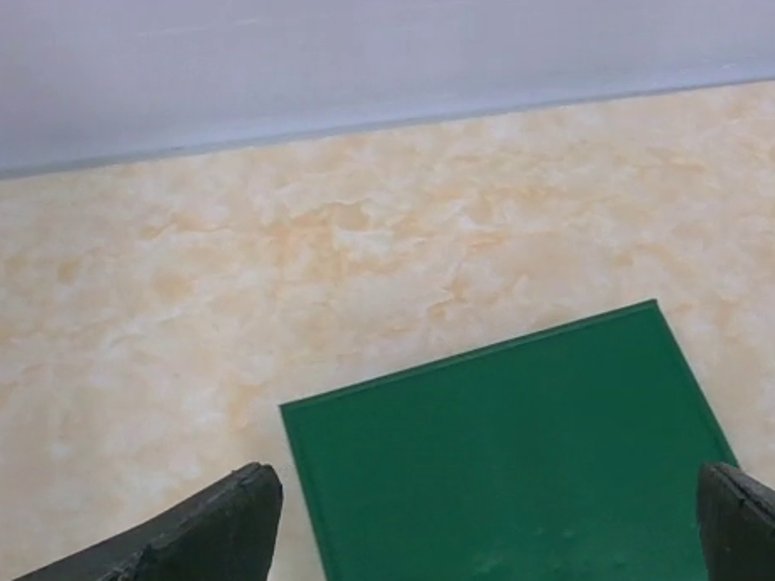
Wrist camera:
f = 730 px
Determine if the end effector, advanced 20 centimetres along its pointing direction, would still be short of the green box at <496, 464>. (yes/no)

No

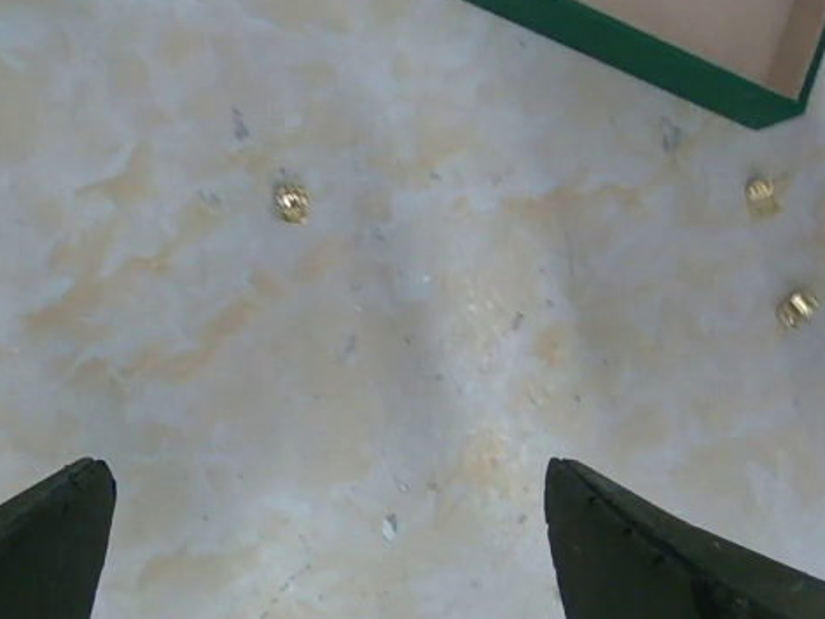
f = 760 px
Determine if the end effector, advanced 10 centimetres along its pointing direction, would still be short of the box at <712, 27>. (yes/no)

Yes

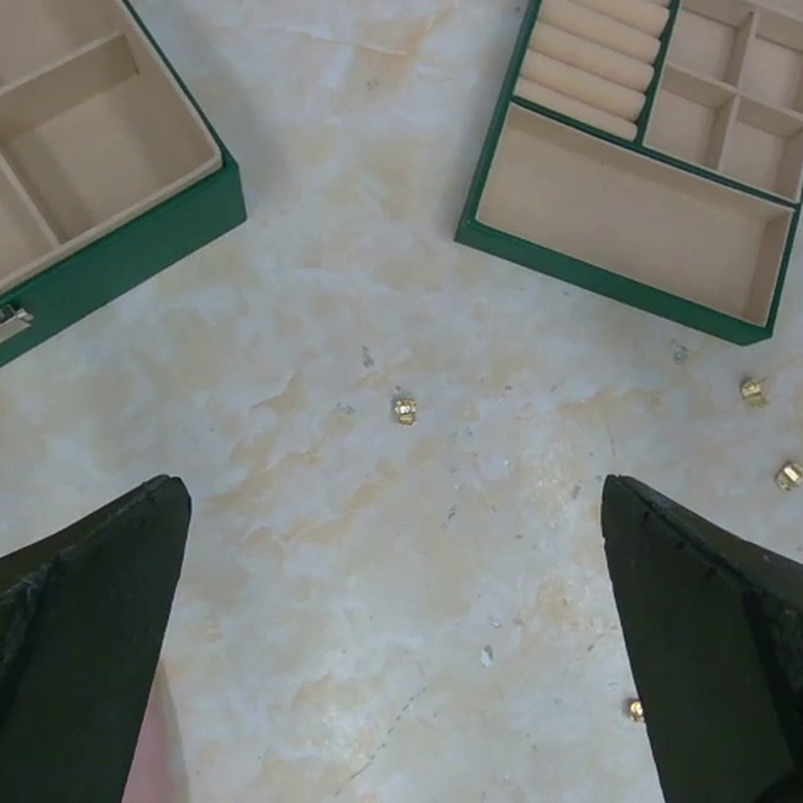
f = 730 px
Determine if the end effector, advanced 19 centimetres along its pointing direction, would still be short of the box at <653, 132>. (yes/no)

Yes

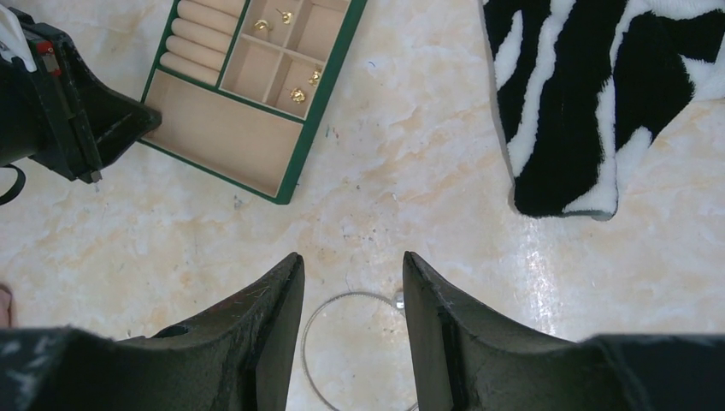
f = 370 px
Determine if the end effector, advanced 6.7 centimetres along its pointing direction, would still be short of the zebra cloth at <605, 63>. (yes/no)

Yes

